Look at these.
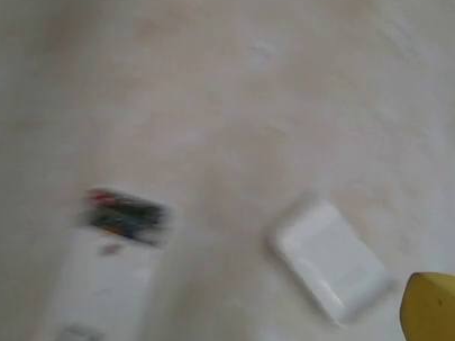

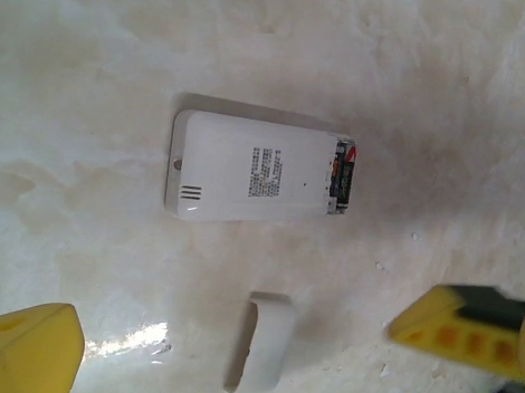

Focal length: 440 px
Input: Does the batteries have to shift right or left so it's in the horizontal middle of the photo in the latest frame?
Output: Left.
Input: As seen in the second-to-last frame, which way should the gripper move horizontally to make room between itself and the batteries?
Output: Right.
